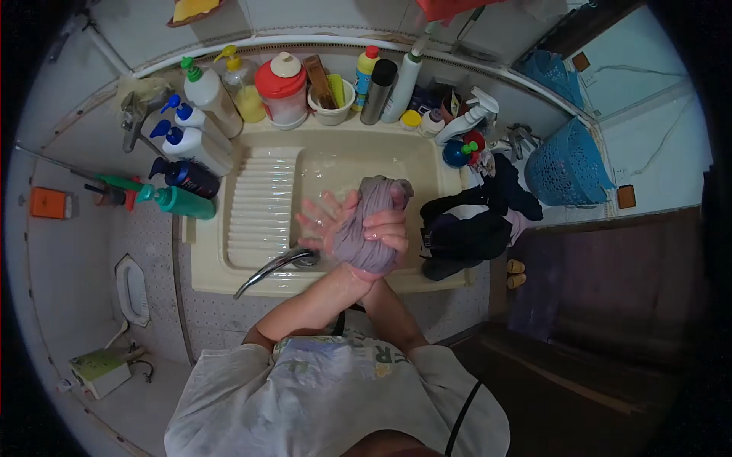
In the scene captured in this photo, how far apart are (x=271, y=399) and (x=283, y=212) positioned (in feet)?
1.721

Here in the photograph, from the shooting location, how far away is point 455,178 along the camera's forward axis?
0.658 meters

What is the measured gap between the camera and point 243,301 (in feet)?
4.050

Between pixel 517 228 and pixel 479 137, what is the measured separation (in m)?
0.365

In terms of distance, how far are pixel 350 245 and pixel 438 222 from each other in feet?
1.138

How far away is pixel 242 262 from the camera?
564mm

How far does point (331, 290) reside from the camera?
12.83 inches

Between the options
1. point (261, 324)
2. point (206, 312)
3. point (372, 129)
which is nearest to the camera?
point (261, 324)

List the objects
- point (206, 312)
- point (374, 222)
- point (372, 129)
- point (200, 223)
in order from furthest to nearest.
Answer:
point (206, 312) → point (372, 129) → point (200, 223) → point (374, 222)

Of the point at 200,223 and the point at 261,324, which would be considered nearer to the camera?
the point at 261,324

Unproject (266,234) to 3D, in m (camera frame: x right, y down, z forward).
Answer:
(-0.262, 0.029, 0.608)

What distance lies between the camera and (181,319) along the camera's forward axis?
106.0 cm

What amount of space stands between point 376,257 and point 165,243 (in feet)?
4.659

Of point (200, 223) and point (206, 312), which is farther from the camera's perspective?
point (206, 312)

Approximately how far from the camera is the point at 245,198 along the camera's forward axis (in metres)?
0.618

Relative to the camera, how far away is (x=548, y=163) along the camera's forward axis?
2.106 ft

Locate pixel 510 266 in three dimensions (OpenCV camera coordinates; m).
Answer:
(1.105, 0.318, 1.466)

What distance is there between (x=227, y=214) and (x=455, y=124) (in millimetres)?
674

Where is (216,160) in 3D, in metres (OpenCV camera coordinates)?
(-0.365, -0.158, 0.490)

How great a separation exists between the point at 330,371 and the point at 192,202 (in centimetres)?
47.5

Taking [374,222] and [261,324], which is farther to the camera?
[261,324]

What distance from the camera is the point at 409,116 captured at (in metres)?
0.621

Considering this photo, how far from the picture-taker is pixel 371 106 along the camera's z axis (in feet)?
1.816
